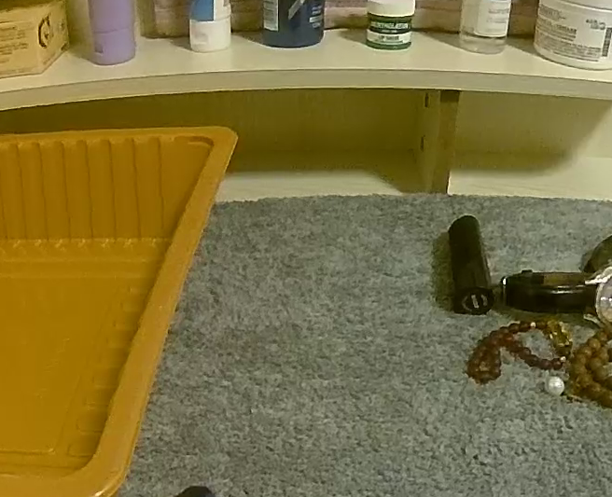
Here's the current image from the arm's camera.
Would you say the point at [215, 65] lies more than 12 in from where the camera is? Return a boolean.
True
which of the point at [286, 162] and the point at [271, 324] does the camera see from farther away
The point at [286, 162]
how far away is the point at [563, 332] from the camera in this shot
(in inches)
13.5 in
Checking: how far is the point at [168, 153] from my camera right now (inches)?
16.2 in
